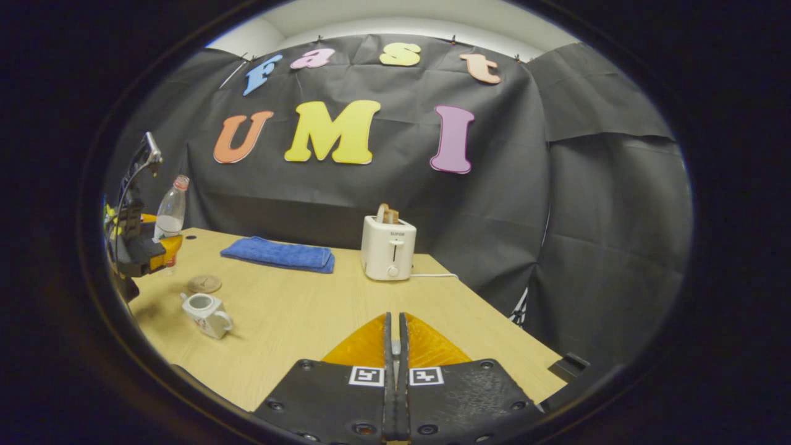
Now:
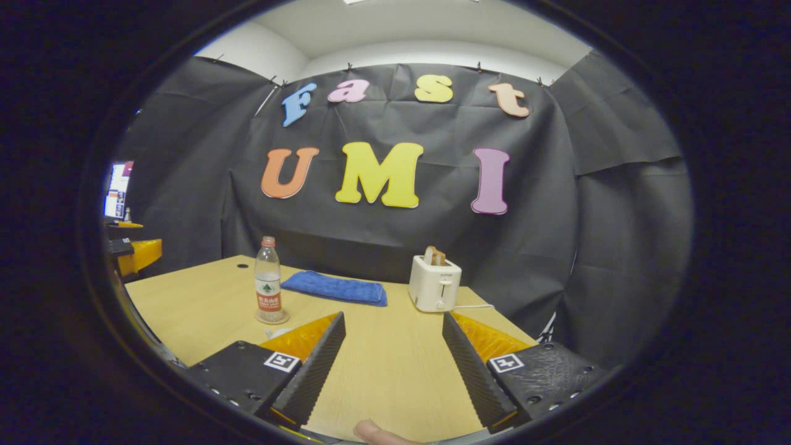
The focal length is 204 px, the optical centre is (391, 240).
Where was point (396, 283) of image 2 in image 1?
[348, 250]
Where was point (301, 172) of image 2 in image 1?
[253, 135]
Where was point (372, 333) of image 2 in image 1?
[307, 305]
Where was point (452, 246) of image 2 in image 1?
[408, 207]
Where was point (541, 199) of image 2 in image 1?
[509, 161]
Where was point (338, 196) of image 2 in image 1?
[288, 155]
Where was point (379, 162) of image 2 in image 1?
[332, 119]
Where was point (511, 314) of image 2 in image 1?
[478, 287]
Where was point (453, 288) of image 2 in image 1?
[406, 251]
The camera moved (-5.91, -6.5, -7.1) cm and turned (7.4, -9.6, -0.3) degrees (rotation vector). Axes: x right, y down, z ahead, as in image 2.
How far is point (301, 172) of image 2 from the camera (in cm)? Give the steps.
Match in image 1: (253, 135)
Lens distortion: too large to triangulate
Depth by eye ≈ 85.1 cm
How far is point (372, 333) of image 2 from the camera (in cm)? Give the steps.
Match in image 1: (307, 305)
Lens distortion: too large to triangulate
Depth by eye ≈ 44.3 cm
